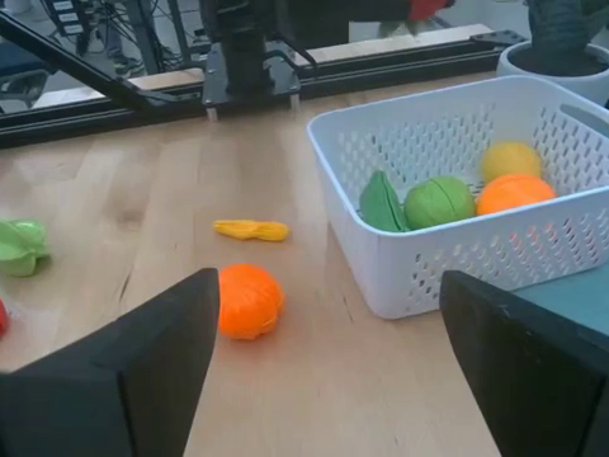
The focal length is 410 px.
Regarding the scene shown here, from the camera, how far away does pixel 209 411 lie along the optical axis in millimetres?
239

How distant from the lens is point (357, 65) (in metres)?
0.575

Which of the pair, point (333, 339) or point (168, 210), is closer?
point (333, 339)

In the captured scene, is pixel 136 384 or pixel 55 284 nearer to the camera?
pixel 136 384

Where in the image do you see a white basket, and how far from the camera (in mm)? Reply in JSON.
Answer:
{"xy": [484, 202], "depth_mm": 298}

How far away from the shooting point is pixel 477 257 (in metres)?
0.238

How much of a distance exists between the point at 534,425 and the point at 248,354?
211 millimetres

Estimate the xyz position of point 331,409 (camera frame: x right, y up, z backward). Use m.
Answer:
(0.015, -0.102, -0.235)

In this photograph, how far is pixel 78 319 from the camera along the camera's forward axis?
298 millimetres

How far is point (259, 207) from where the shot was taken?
38.0cm

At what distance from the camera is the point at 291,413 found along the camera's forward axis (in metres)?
0.234

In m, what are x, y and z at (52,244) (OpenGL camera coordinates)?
(-0.229, -0.014, -0.366)

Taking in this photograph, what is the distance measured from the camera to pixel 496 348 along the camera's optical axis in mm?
84

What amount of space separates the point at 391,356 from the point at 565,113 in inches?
8.80

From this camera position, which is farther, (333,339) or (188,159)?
(188,159)

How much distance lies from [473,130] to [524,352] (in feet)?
1.032

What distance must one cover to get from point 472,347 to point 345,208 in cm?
15.4

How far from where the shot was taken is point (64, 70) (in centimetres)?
47.6
